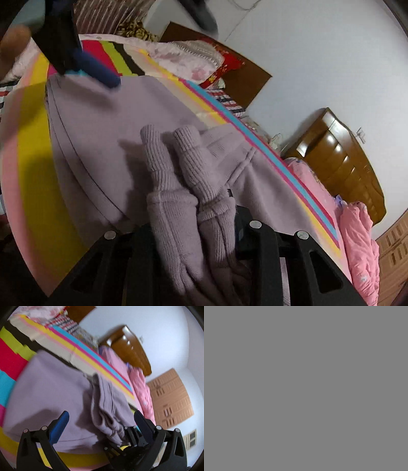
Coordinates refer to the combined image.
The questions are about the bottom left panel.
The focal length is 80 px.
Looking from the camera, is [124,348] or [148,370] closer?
[124,348]

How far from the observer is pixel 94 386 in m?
0.236

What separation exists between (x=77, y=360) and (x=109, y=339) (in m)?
1.321

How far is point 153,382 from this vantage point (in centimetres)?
249.8

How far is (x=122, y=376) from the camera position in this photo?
2.075ft

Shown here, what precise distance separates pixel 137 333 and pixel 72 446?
1889 mm

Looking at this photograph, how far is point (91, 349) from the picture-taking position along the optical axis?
0.418 m

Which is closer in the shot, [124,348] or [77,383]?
[77,383]

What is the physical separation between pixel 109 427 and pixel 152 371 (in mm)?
2784

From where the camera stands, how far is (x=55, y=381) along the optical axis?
166mm

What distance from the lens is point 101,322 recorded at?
1.040 m

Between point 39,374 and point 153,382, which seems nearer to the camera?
point 39,374

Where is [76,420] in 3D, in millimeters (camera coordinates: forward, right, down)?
(166, -58, 73)

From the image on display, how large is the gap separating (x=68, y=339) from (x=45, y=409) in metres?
0.327

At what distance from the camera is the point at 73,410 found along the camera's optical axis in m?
0.172

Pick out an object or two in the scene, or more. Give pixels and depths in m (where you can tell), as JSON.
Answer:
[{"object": "wooden wardrobe", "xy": [169, 398]}, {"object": "bunched legs", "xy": [112, 397]}, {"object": "wooden headboard", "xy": [131, 347], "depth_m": 1.414}, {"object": "pink quilt", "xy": [141, 386], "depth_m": 1.220}, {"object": "striped bedspread", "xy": [12, 357]}]

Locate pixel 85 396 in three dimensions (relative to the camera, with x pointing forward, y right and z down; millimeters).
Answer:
(216, -46, 18)

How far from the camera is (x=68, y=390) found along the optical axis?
0.605ft
